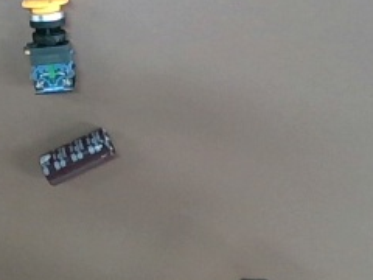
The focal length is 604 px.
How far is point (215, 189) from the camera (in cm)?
54.6
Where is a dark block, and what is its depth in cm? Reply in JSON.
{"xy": [78, 156], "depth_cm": 51.8}
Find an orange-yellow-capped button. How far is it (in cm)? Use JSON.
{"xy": [49, 39], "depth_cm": 49.8}
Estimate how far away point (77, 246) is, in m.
0.557
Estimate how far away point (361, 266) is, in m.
0.559
